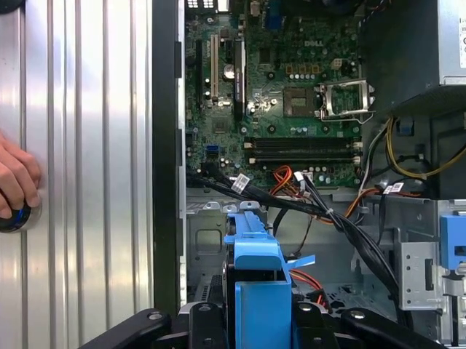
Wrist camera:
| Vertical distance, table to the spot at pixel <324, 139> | 2.4 cm |
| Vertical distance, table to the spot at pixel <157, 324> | 31.4 cm |
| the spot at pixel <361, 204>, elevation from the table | 3.6 cm |
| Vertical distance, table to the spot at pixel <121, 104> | 0.0 cm |
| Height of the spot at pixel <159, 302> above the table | 17.6 cm |
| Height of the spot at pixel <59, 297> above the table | 0.0 cm |
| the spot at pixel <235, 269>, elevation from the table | 29.9 cm |
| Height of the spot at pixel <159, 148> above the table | 17.5 cm |
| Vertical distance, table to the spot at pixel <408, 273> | 16.2 cm |
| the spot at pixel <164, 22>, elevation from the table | 17.6 cm |
